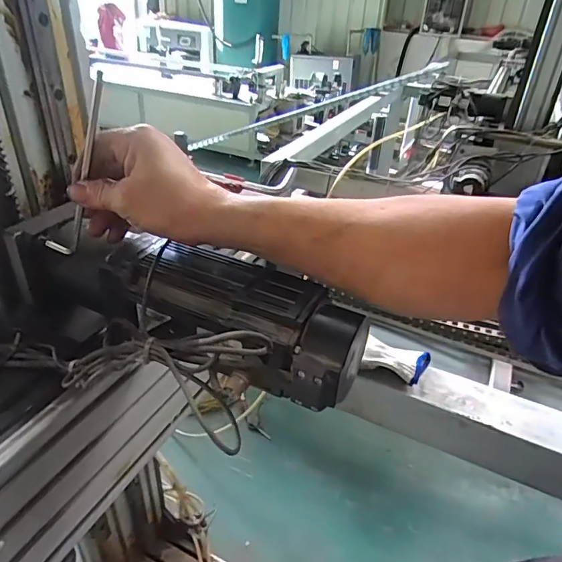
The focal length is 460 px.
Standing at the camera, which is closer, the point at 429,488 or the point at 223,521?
the point at 223,521

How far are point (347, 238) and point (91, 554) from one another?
2.384ft

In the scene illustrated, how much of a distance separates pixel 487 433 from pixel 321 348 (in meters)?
0.41

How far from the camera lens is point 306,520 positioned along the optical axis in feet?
5.39

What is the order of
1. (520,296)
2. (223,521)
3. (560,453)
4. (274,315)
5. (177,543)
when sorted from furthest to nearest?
(223,521) > (177,543) > (560,453) > (274,315) > (520,296)

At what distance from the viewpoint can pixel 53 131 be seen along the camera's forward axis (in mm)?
436

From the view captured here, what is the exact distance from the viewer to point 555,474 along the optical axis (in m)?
0.60

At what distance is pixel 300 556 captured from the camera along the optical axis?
1.55m

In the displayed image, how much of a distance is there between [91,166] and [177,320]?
0.447ft

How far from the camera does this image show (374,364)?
670 millimetres

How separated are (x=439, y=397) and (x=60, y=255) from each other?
523 mm

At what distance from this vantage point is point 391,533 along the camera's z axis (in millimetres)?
1641

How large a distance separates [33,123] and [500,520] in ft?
6.30

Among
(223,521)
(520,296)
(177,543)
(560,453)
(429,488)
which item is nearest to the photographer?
(520,296)

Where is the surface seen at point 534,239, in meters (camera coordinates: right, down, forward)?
(0.151, -0.025, 0.275)

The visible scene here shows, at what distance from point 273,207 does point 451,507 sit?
1774 millimetres

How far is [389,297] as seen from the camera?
0.34 meters

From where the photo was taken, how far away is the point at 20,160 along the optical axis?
1.407ft

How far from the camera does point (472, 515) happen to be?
170.4cm

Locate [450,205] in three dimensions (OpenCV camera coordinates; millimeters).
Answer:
(120, -53, 325)

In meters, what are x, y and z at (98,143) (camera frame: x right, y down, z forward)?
(-0.137, -0.103, 0.346)

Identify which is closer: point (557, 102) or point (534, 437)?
point (534, 437)

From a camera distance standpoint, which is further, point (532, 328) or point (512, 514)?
point (512, 514)
